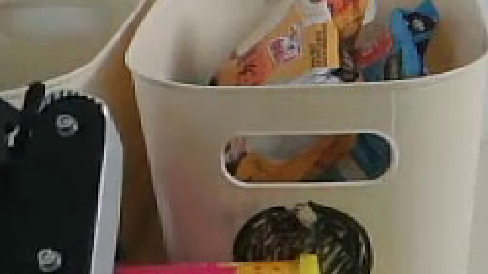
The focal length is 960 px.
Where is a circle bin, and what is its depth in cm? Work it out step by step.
Location: (389, 235)
Edges: (147, 142), (479, 142)
Size in pixels = 479 - 147 = 332 px
Physical size ~ 15.8 cm
Depth = focal length * physical size / size in pixels = 960 * 15.8 / 332 = 45.7 cm
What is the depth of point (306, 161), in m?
0.494
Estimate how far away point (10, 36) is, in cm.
66.8
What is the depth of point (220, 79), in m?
0.607
